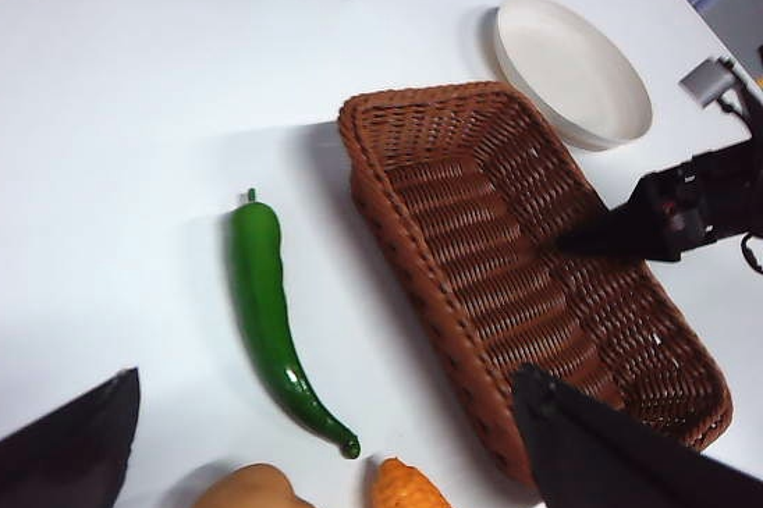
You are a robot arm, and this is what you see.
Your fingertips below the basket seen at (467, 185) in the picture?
Yes.

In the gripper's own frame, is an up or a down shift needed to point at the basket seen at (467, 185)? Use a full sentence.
For pointing at the basket seen at (467, 185), the required vertical shift in the gripper's own frame is down.

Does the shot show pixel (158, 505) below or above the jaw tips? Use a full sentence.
Pixel (158, 505) appears below the jaw tips in the shot.

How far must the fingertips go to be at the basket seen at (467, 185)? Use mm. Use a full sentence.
The basket seen at (467, 185) sits 381mm from the gripper's fingertips.

